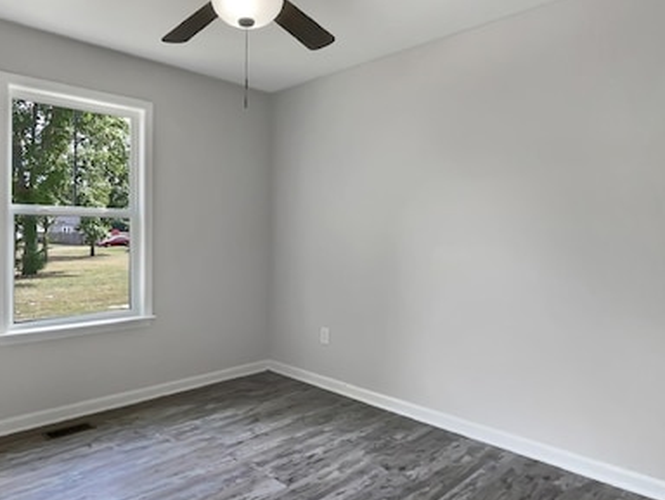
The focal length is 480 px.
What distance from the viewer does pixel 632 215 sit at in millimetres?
2568

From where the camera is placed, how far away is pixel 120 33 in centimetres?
286

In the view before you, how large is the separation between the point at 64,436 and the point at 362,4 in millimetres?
3009

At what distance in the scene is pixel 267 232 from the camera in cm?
423

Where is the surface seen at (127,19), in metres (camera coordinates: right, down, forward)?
(-1.21, -1.33, 2.68)

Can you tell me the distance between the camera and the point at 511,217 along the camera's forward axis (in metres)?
2.93

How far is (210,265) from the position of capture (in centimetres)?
378

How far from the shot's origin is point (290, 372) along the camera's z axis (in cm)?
406

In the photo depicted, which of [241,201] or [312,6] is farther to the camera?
[241,201]

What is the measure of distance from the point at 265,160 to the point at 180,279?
1329 millimetres

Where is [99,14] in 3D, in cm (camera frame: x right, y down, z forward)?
(-134, -134, 260)

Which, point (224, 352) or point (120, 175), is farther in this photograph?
point (224, 352)

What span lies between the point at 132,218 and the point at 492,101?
98.0 inches

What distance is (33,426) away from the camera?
2702 mm

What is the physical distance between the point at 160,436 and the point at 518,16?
10.4ft

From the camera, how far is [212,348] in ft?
12.4

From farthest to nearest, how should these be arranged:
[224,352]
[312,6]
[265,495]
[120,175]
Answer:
[224,352] → [120,175] → [312,6] → [265,495]

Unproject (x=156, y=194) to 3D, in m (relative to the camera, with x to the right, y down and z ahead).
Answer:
(-1.32, -0.41, 3.41)

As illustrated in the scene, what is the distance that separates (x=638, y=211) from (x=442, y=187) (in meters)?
1.03

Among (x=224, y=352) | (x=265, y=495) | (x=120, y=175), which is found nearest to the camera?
(x=265, y=495)

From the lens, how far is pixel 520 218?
2.90 m

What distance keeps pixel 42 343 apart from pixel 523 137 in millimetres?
3144

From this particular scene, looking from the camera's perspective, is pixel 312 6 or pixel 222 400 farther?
pixel 222 400
